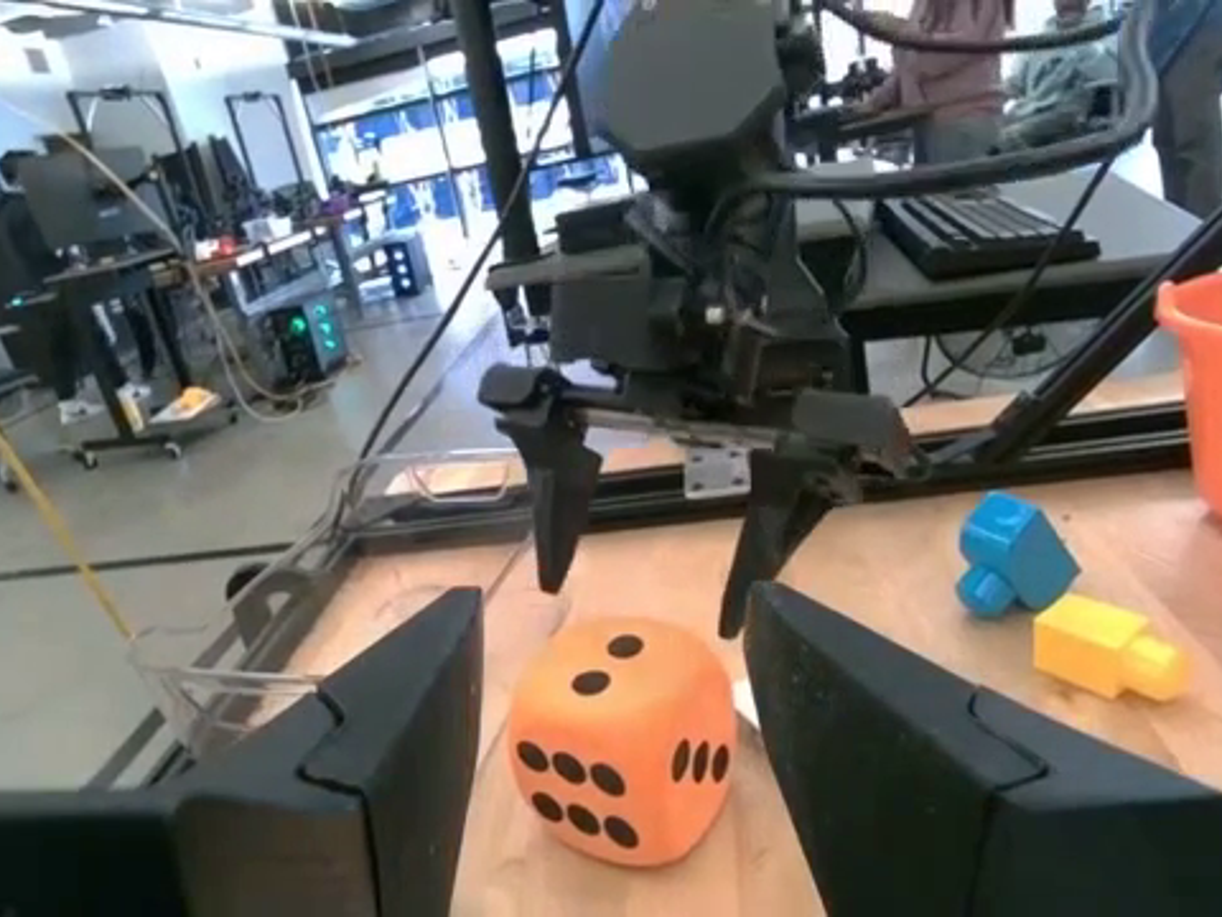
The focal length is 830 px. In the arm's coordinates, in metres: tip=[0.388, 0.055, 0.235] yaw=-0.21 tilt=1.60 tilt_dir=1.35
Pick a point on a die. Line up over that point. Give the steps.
Die: pixel (619, 734)
Where the gripper would land: below the image
Gap right in the image: about -0.009 m
Gap up in the image: about 0.179 m
Image right, in the arm's axes = (cos(yaw), sin(yaw)) = (cos(-0.21), sin(-0.21)) = (0.978, -0.208)
Image up, in the arm's axes = (-sin(yaw), cos(yaw)) = (0.208, 0.978)
Move = gap right * image right + gap up * image up = -0.009 * (0.978, -0.208) + 0.179 * (0.208, 0.978) = (0.028, 0.177) m
Goal = tip + move = (0.388, 0.055) + (0.028, 0.177) = (0.416, 0.232) m
Length of the move = sqrt(0.028^2 + 0.177^2) = 0.179 m
Lined up before moving (within 0.02 m)? 0.179 >= 0.02, so no
